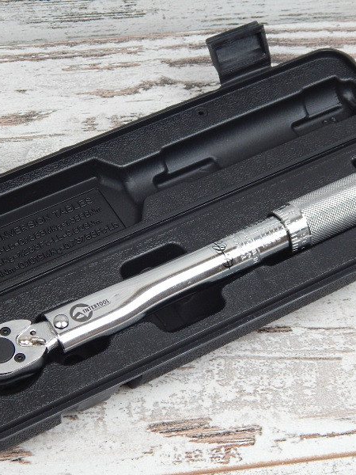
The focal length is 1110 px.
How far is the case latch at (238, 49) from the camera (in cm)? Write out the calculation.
Edge pixels: (211, 61), (267, 39)
Physical span ≈ 3.6 cm
Apparent span = √((267 - 211)² + (61 - 39)²) = 60 px
Depth = focal length · physical span / apparent span = 1110 · 3.6 / 60 = 66.6 cm
